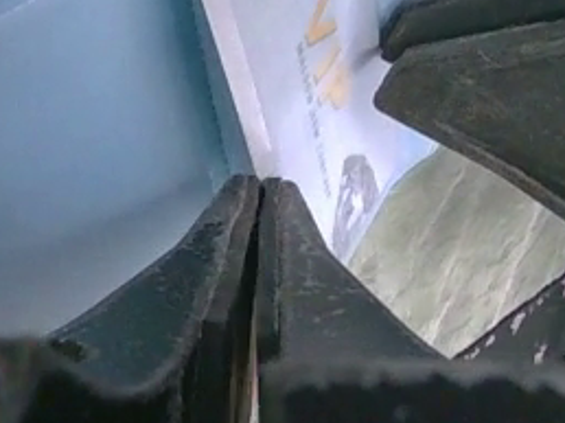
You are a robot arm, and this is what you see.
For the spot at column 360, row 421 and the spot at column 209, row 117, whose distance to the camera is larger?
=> spot at column 209, row 117
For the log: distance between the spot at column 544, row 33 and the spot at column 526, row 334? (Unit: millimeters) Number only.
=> 212
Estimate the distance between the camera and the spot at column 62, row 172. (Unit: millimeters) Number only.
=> 137
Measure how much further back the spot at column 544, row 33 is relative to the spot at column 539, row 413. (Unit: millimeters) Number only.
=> 115
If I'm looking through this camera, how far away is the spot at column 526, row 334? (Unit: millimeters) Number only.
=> 340
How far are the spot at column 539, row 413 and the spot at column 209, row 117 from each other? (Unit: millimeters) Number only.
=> 128
